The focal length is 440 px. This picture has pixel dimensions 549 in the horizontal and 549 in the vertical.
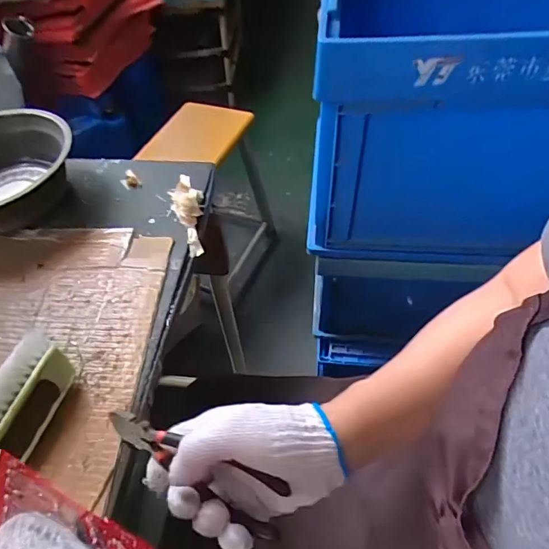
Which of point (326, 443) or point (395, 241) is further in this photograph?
point (395, 241)

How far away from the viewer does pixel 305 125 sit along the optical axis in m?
1.365

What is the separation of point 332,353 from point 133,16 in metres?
1.450

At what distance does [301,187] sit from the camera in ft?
5.461

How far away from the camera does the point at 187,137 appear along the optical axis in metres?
1.306

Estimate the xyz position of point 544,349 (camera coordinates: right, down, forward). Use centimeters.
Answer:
(12.9, 3.7, 22.3)

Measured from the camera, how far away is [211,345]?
1.103 m

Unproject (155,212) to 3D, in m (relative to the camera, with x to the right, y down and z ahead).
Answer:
(-0.136, -0.070, 0.497)

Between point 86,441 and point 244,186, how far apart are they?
133.6cm

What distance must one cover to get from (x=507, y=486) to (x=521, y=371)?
0.055 meters

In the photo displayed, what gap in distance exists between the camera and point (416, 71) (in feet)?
1.533

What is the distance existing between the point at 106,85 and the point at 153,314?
137.5 centimetres

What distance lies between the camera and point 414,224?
649 mm

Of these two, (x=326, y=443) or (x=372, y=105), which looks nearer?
(x=326, y=443)

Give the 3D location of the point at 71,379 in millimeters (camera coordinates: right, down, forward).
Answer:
(-172, 88, 353)

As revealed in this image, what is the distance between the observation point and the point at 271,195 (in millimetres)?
1667

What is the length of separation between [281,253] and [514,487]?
65.93 inches

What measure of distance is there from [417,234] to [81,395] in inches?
19.91

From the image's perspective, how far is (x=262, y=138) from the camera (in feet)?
4.482

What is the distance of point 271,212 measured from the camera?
1743 millimetres

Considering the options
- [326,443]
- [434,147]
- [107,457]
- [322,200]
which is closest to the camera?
[326,443]

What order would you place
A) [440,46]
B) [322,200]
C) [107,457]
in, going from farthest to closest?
[322,200], [440,46], [107,457]

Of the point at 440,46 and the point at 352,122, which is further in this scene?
the point at 352,122
